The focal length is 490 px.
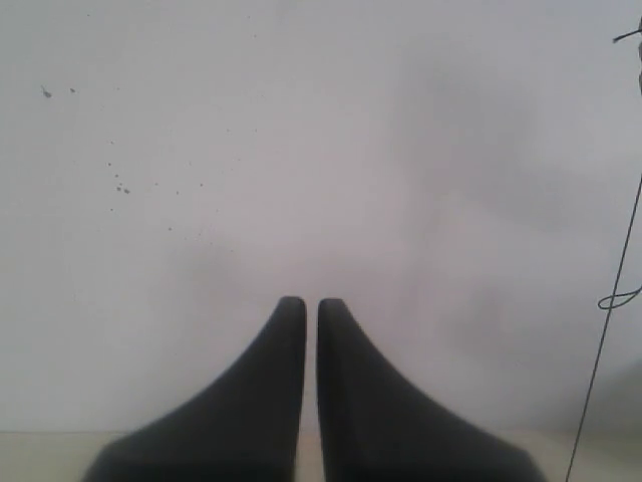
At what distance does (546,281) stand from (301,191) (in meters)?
0.40

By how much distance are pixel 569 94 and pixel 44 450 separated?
78.9cm

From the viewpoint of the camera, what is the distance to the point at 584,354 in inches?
31.08

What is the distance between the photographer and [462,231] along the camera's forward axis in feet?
2.28

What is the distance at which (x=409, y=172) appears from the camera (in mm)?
662

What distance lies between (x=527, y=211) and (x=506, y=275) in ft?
0.32

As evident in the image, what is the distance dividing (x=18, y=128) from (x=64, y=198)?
88 millimetres

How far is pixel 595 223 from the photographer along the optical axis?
28.71 inches

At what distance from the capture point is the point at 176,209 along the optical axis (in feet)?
1.99

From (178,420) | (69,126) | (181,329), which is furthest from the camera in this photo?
(181,329)

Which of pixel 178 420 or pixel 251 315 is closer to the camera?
pixel 178 420

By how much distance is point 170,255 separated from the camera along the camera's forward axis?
0.62m

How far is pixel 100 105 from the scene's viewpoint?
559 mm

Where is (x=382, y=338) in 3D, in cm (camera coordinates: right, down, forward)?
(9.1, 17.3, 71.1)

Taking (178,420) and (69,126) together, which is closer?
(178,420)

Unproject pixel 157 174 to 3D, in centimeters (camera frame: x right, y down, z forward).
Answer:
(-19.2, -5.3, 59.2)

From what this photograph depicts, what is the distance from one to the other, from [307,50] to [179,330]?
1.281 ft

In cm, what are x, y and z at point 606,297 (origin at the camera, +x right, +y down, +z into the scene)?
(44.5, 12.2, 77.3)

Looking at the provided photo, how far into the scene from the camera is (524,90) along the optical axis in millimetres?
649

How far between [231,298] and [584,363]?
0.57 meters

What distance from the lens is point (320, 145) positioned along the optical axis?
632mm

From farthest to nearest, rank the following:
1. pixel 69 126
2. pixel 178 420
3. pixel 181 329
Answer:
pixel 181 329, pixel 69 126, pixel 178 420
